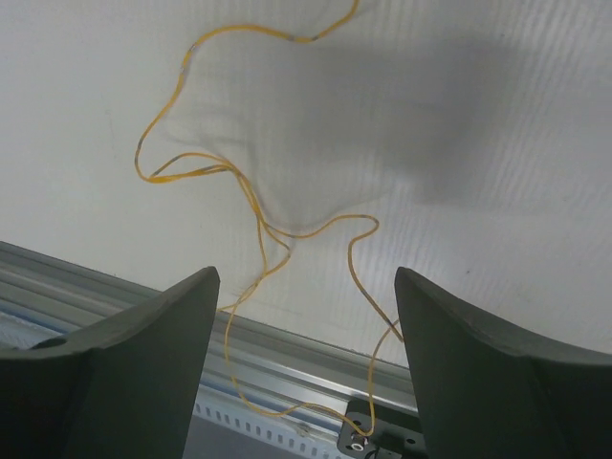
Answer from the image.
| depth reading for pixel column 476, row 93 | 157 millimeters |
| depth reading for pixel column 352, row 320 | 248 millimeters |
| depth reading for pixel column 487, row 100 | 158 millimeters |
| depth reading for pixel column 98, row 226 | 265 millimeters |
| depth reading for pixel column 440, row 127 | 168 millimeters |
| depth reading for pixel column 170, row 272 | 270 millimeters |
| camera-to-pixel column 557, row 232 distance | 180 millimeters |
| distance pixel column 557, row 232 to pixel column 352, row 320 | 129 millimeters |
